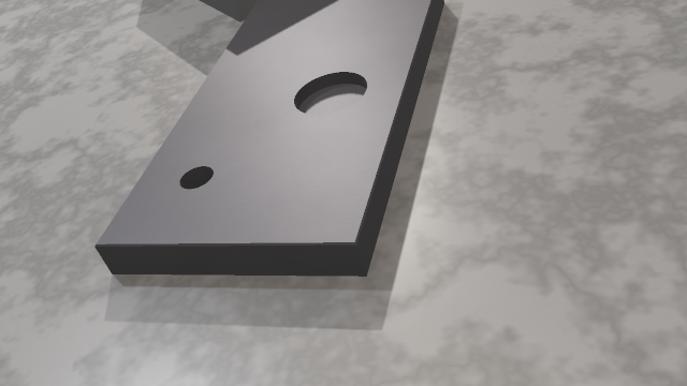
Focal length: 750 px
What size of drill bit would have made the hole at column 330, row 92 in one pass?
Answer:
26 millimetres
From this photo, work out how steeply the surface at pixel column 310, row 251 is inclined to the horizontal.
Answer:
90 degrees
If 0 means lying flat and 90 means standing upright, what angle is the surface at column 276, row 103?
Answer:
0 degrees
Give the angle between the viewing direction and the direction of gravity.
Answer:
52 degrees
